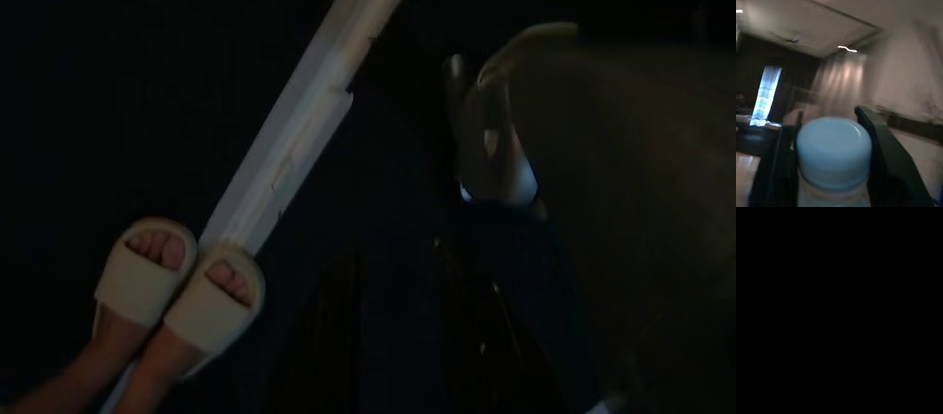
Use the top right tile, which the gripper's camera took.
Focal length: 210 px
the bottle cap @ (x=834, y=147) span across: 2.6 cm
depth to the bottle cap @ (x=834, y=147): 7.3 cm
